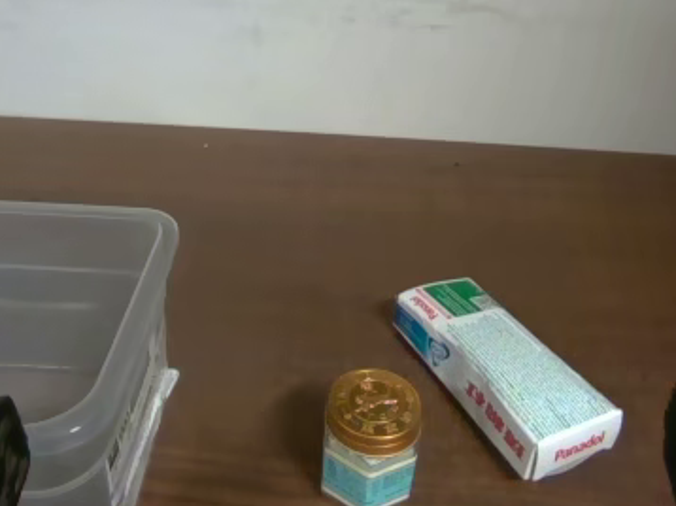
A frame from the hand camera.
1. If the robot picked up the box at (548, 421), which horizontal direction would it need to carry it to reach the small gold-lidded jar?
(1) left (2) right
1
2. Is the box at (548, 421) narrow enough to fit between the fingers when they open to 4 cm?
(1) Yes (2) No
2
